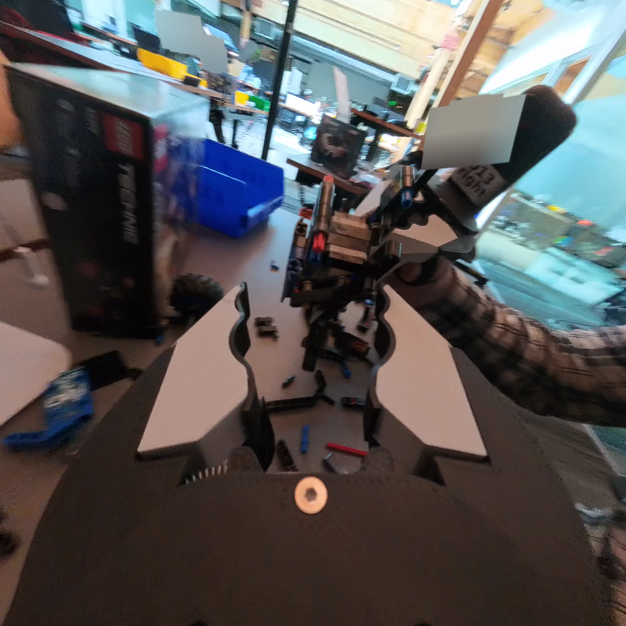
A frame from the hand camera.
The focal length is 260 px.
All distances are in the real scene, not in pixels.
Point (576, 34) and point (315, 174) sit about 14.0 ft from each other.
The distance from the camera to point (394, 144) is 14.4 ft.
Of point (538, 424) and point (33, 160), the camera is farther from point (538, 424).
Along the depth axis, point (576, 34) lies beyond point (315, 174) by 5.1 ft.
With point (459, 409) set to zero depth, point (461, 78) sits at 9.6 ft.
The real-world distance between point (461, 78) and point (394, 144) is approximately 4.7 ft.
The distance of point (538, 424) from point (459, 409) is about 6.6 ft.
